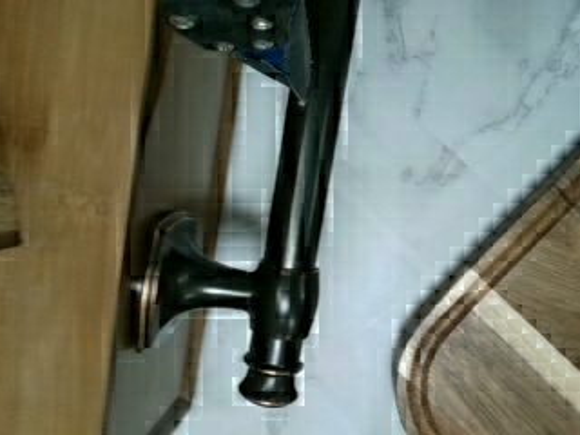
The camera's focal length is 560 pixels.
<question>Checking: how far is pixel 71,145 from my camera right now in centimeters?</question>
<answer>17.3 centimetres</answer>
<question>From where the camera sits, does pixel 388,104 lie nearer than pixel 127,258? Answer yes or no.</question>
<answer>No</answer>
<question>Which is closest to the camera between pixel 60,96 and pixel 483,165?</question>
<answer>Pixel 60,96</answer>
